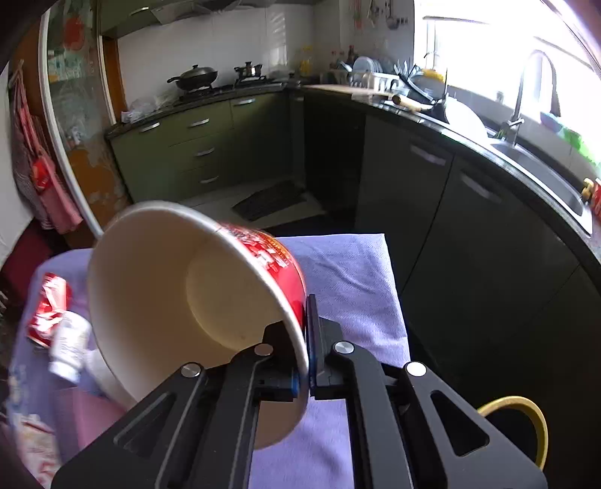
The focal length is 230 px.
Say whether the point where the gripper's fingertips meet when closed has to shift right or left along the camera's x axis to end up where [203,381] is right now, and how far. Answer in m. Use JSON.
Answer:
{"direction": "left", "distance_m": 0.032}

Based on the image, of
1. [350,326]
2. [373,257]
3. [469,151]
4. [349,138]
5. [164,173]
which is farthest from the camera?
[164,173]

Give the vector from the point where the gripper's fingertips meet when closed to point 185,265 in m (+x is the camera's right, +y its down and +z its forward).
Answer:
(-0.071, -0.026, 0.004)

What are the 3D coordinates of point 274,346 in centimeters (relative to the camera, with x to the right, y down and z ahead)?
(-0.9, 3.7, 8.2)

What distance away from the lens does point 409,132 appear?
526 mm

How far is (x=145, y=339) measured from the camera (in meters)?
0.116

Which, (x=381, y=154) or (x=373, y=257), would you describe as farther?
(x=381, y=154)

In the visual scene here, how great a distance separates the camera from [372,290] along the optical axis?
186 mm

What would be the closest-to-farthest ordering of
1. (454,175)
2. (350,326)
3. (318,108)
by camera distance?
(350,326) → (454,175) → (318,108)

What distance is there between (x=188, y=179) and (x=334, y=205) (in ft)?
3.421

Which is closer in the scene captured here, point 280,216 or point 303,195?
point 280,216

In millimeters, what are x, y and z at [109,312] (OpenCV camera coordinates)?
(-109, 37, 97)

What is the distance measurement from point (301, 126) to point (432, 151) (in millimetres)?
934

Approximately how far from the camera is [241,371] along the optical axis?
2.53 inches

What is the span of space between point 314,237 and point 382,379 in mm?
174

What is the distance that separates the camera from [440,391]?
50 millimetres

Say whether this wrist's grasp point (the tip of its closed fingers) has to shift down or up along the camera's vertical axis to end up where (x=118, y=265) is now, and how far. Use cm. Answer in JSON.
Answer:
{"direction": "up", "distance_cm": 2.8}

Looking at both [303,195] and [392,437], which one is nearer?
[392,437]

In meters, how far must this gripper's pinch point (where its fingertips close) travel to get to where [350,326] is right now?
0.063

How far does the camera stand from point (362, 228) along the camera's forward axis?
0.978m

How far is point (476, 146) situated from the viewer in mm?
367

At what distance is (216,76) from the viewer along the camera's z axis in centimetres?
125.2

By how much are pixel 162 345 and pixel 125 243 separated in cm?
7.4

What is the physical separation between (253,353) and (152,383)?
9.8 cm

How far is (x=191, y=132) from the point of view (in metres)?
1.259

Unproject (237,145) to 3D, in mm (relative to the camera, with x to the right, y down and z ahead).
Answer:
(-414, -704, 1434)

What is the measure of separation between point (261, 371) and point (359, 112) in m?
0.848
